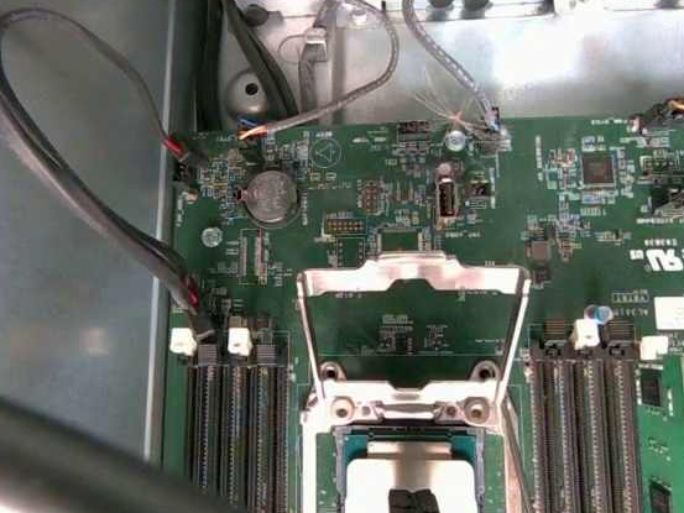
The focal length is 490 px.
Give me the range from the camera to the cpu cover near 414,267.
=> 12.3 centimetres.
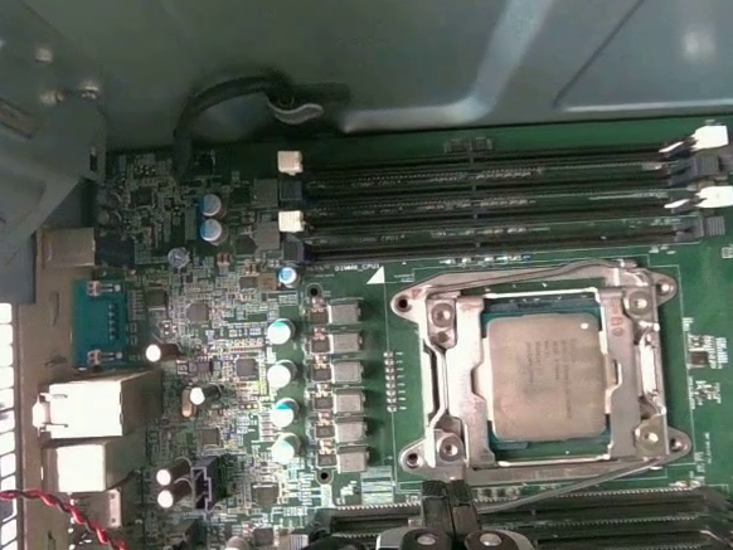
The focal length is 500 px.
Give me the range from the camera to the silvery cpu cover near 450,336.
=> 17.6 centimetres.
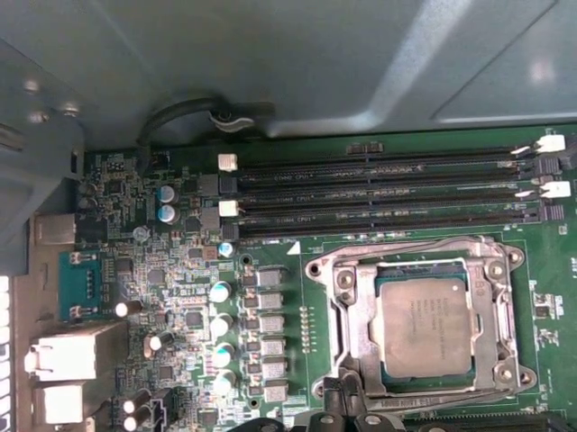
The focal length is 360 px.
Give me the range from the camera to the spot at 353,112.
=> 15.8 centimetres.
